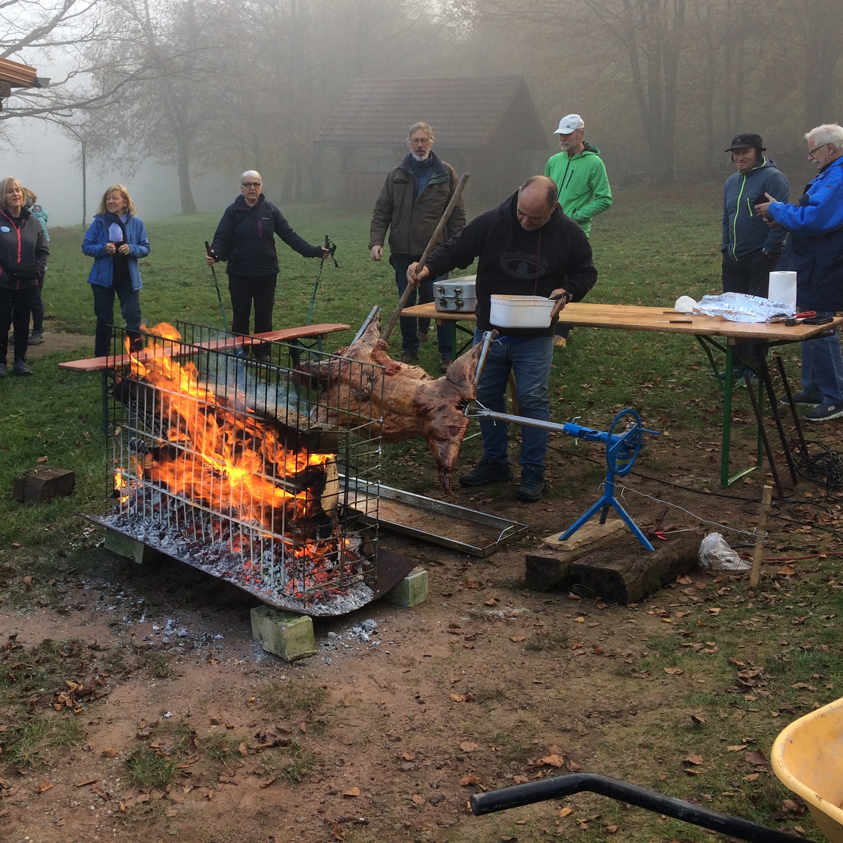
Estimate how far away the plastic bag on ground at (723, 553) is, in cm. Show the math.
Opposite edges: (698, 564), (750, 564)
Real span ≈ 28.3 cm
Apparent span = 750 − 698 = 52 px
Focal length ≈ 960 px
Depth = focal length × real span ÷ apparent span = 960 × 28.3 ÷ 52 = 522.5 cm
